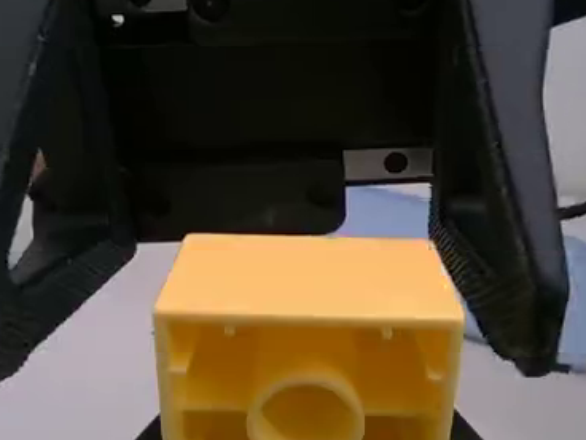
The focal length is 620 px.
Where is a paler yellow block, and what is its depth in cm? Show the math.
Pixel: (308, 349)
Endpoints: (161, 408), (451, 408)
Apparent size = 451 - 161 = 290 px
Physical size ≈ 3.2 cm
Distance = focal length * physical size / apparent size = 620 * 3.2 / 290 = 6.8 cm
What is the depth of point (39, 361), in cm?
51.0
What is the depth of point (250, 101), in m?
0.142
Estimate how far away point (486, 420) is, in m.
0.514
